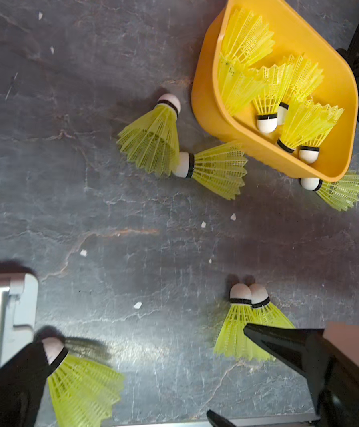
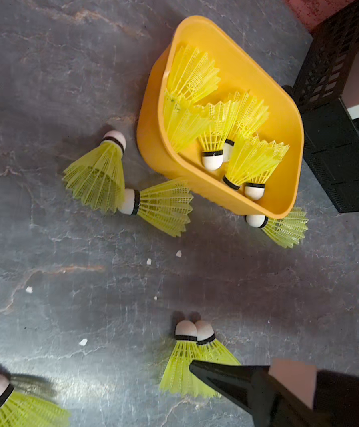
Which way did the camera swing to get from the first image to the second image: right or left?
Right
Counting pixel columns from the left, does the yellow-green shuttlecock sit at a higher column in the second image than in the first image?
No
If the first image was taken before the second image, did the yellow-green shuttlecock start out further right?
Yes
